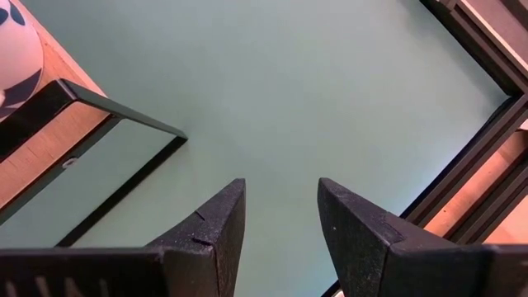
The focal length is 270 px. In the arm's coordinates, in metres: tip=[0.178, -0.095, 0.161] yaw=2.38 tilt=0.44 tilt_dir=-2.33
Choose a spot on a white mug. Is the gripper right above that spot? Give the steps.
White mug: pixel (21, 45)
Going straight down, the gripper lands at: (273, 179)
Offset right in the picture ~ -0.117 m
Offset up in the picture ~ 0.063 m
Picture right, in the arm's axes = (cos(yaw), sin(yaw)) = (cos(2.38), sin(2.38)) = (-0.724, 0.690)
Picture up, in the arm's axes = (-sin(yaw), cos(yaw)) = (-0.690, -0.724)
Move = offset right * picture right + offset up * picture up = -0.117 * (-0.724, 0.690) + 0.063 * (-0.690, -0.724) = (0.041, -0.126) m
Goal = tip + move = (0.178, -0.095) + (0.041, -0.126) = (0.219, -0.221) m
Length of the move = sqrt(0.041**2 + (-0.126)**2) = 0.133 m
Lined up (within 0.02 m)? 0.133 >= 0.02, so no
